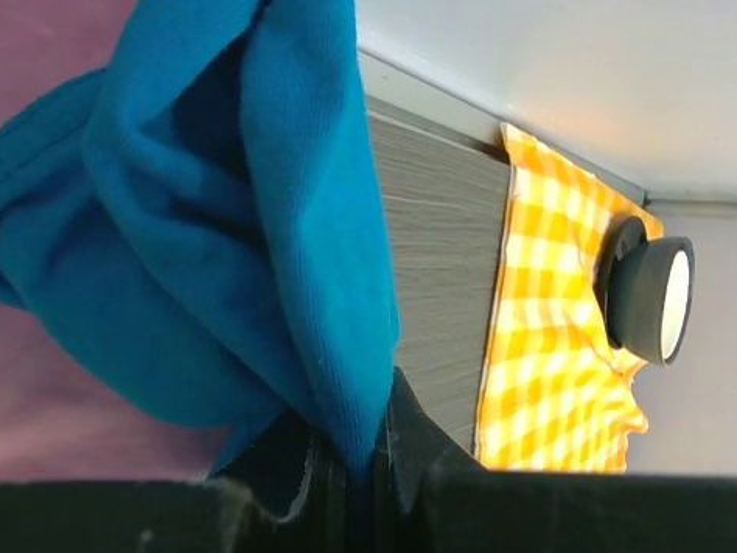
* **measured depth of the spot at 336,226 (cm):** 10.4
* **viewer distance to the spot at 702,226 (cm):** 78.5
* **which farther the spot at 356,272 or the spot at 717,443:** spot at 717,443
* **true distance the spot at 717,443 to the spot at 20,25 (cm):** 85.5
* **larger camera distance the spot at 20,25 or the spot at 185,38:** spot at 20,25
